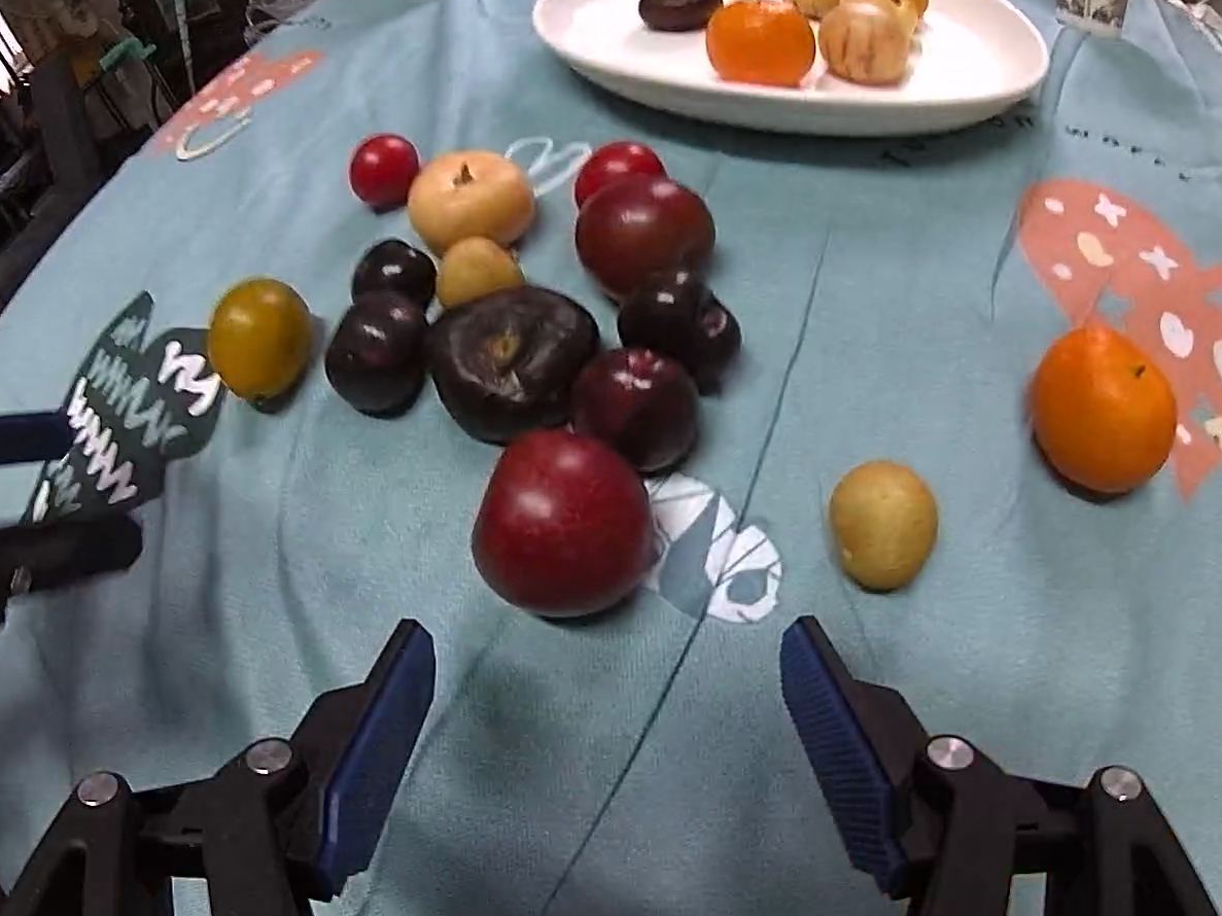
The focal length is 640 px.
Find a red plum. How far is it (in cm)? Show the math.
Pixel: (562, 521)
Edges: (537, 615), (601, 440)
Span in pixels = √((601 - 537)² + (615 - 440)²) = 186 px
Physical span ≈ 3.8 cm
Distance from the camera = focal length × physical span / span in pixels = 640 × 3.8 / 186 = 13.1 cm
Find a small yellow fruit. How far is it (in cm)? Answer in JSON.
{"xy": [883, 524], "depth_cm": 12.5}
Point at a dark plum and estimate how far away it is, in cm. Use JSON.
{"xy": [679, 5], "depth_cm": 25.5}
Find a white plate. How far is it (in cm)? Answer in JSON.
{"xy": [978, 72], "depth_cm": 22.1}
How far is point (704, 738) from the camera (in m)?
0.13
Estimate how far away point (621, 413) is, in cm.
14.4
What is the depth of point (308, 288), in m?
0.22
